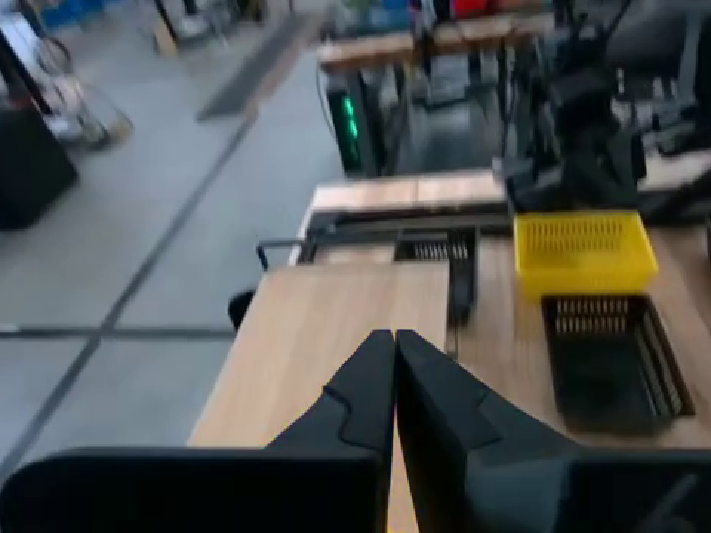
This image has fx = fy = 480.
- Tell me how far into the scene the point at (544, 299) sits, measured from the camera. Answer in a sentence.
- That's 2 feet.
- depth of the point at (120, 344)
Tell me briefly.
- Roughly 7 feet.
- Tell me the distance between the point at (3, 230) and the point at (80, 307). Tell me briefly.
- Around 4 feet, point to point.
- Okay, the point at (655, 239) versus the point at (80, 307): which one's closer to the camera? Answer in a sentence.
- The point at (655, 239) is the nearer one.
- the depth at the point at (55, 234)? Tell me briefly.
- Approximately 9 feet.
- Tell which is farther away: the point at (283, 76) or the point at (3, 230). Answer in a sentence.
- The point at (283, 76) is deeper.
- Estimate how far the point at (655, 239) lies from the point at (283, 76) in the physical scene. Tell me briefly.
- approx 13 feet
- Can you measure the point at (544, 299) to the point at (120, 344)? Tell me briefly.
- 6 feet
